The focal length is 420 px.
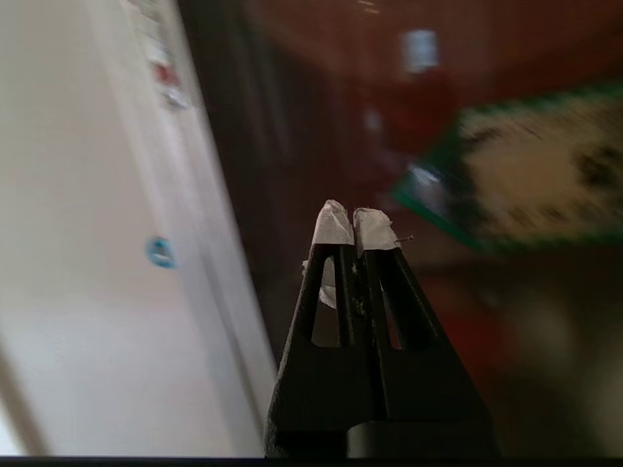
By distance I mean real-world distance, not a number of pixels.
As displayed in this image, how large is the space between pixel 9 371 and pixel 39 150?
50.7 cm

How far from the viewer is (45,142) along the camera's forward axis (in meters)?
0.67

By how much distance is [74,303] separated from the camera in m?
0.77

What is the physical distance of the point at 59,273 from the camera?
2.476ft

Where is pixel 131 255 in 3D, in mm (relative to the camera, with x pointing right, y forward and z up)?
(-298, 695, -36)

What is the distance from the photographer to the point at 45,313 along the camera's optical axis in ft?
2.62

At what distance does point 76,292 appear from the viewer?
29.83 inches

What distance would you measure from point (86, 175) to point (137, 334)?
0.946ft

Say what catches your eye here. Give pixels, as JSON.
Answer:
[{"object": "sticker", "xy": [581, 175]}, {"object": "dark glass door", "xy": [321, 130]}]

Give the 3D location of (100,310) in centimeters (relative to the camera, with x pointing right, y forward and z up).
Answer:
(-38.1, 75.5, -13.9)

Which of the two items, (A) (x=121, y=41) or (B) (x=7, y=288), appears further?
(B) (x=7, y=288)

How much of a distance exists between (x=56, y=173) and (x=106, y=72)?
7.84 inches

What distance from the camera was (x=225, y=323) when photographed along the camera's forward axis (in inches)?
27.03

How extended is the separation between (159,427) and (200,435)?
0.290ft

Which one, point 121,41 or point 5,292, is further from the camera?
point 5,292

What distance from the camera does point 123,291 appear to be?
72.5 centimetres

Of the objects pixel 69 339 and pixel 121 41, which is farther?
pixel 69 339

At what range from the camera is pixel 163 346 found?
74.1cm
